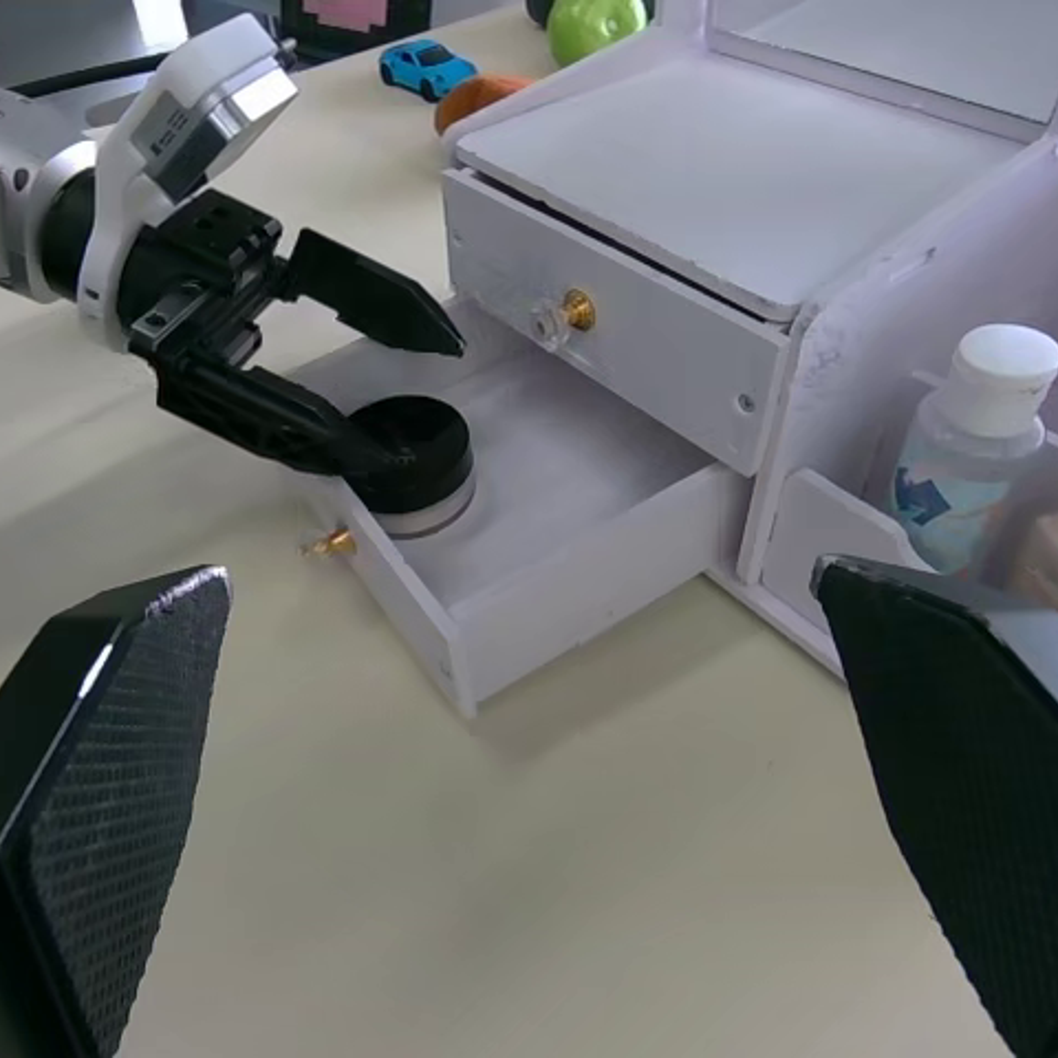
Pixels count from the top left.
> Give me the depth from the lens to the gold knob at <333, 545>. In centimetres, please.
Looks like 30.3 centimetres.
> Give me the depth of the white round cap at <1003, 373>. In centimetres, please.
It's 21.4 centimetres away.
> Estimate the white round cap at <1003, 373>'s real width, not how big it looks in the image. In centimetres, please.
Around 2.3 centimetres, I'd say.
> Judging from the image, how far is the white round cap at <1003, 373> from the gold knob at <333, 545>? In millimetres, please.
About 205 millimetres.
